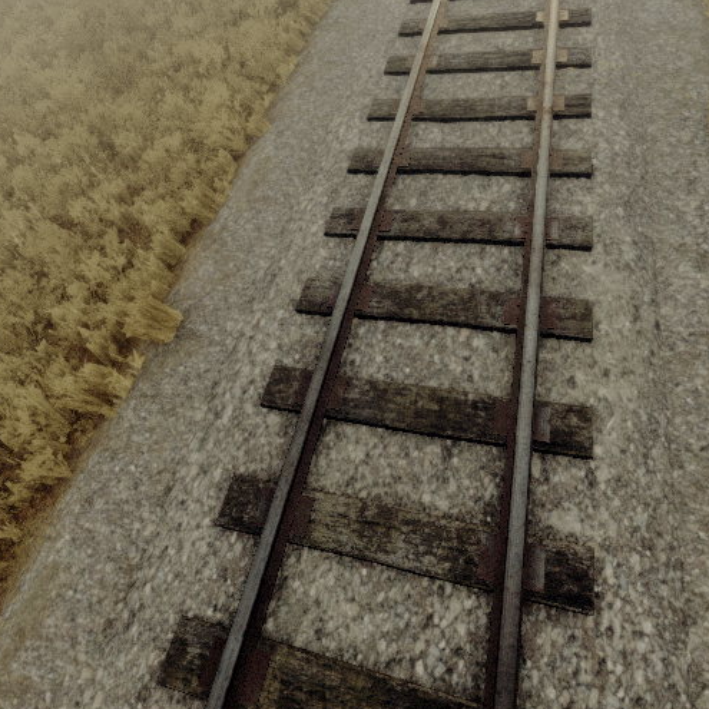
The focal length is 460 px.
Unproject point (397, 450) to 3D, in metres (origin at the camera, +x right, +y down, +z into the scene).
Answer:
(0.32, 0.73, 3.39)

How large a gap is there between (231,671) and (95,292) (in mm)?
4988

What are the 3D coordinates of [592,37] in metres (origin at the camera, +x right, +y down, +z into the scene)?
(2.97, -3.93, 6.09)

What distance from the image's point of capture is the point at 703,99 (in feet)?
17.6

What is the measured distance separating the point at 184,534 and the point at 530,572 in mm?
2399

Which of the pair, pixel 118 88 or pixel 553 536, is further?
pixel 118 88

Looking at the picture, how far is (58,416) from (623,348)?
5.32 meters

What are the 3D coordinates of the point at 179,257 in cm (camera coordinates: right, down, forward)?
(-222, -121, 589)

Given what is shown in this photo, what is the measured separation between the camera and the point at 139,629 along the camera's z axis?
116 inches

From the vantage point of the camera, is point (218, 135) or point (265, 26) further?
point (265, 26)

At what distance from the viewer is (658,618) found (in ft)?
8.68

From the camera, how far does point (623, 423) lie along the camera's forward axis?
129 inches

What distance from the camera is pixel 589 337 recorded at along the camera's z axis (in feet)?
11.9

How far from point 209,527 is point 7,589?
208 cm

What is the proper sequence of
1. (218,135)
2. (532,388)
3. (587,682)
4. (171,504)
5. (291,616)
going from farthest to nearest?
(218,135) → (171,504) → (532,388) → (291,616) → (587,682)

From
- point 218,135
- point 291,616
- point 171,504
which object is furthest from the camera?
point 218,135

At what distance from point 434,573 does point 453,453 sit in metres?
0.85

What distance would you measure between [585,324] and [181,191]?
5065 millimetres

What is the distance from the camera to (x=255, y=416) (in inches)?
147

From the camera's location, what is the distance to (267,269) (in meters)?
4.86

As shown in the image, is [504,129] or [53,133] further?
[53,133]

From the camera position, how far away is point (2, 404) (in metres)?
4.82

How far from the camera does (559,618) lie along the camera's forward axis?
2659 mm
